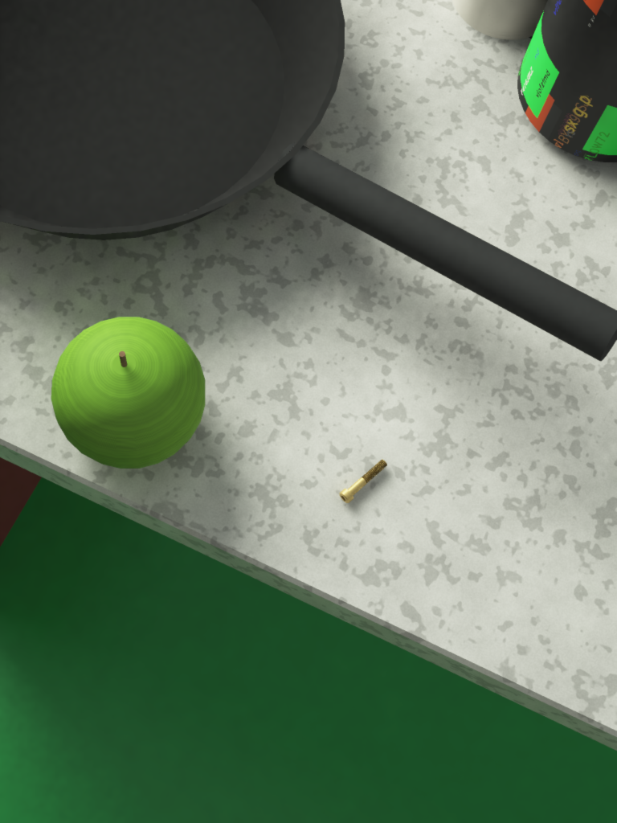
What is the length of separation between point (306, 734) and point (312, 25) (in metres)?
0.937

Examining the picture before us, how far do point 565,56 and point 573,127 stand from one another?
40 mm

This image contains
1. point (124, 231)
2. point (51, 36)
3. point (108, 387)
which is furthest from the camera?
point (51, 36)

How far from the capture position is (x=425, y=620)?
0.439 metres

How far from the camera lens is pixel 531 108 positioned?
0.528 meters

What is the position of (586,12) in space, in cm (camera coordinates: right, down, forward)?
(12.6, -18.1, 45.7)

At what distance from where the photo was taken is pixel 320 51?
50.6 centimetres

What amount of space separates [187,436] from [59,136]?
0.185 m

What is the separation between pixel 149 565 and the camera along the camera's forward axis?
1298 millimetres

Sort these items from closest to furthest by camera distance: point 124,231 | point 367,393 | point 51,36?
1. point 124,231
2. point 367,393
3. point 51,36

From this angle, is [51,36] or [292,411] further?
[51,36]

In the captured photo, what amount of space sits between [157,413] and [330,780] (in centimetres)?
93.5

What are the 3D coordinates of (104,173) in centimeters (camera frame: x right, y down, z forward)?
(-10.1, -11.8, 50.1)

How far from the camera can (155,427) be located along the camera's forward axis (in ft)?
1.338

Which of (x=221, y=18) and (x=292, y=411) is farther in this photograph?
(x=221, y=18)

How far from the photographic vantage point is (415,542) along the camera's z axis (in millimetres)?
451

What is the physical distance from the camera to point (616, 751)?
4.156ft

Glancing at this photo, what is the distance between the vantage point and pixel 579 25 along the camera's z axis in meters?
0.465

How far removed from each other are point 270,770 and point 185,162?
0.907 metres

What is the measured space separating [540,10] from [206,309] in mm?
248

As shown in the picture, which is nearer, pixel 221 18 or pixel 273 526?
pixel 273 526

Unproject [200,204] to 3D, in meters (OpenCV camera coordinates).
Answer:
(-0.053, -0.102, 0.500)

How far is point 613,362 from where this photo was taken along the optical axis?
0.493 metres
